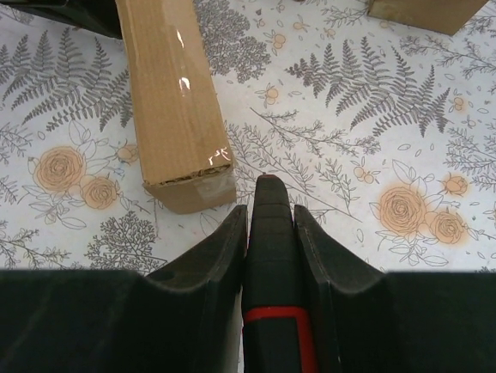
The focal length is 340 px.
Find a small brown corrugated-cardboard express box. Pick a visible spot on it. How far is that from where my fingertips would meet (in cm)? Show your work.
Where the fingertips would meet: at (271, 214), depth ≈ 14.9 cm
Small brown corrugated-cardboard express box: at (185, 155), depth ≈ 19.0 cm
Forward = object depth - fingertip depth = 19.0 - 14.9 = 4.1 cm
Right of the fingertips ≈ -4.9 cm
Down from the fingertips ≈ -2.7 cm
Total distance = √(forward² + right² + down²) = √(4.1² + (-4.9)² + (-2.7)²) = 6.9 cm
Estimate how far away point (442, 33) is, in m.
0.340
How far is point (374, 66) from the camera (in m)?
0.325
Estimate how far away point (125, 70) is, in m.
0.308
